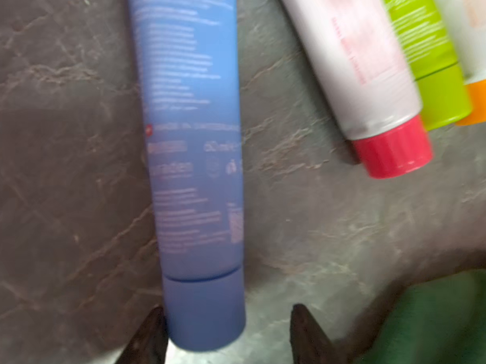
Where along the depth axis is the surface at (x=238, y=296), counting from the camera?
10.0 cm
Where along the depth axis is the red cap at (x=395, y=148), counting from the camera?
11.2 cm
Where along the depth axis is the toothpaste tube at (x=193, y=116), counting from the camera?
8.8 cm
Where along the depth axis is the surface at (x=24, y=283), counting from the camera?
9.2 cm
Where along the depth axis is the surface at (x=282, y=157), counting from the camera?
12.4 cm
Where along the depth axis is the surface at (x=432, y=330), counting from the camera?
14.2 cm
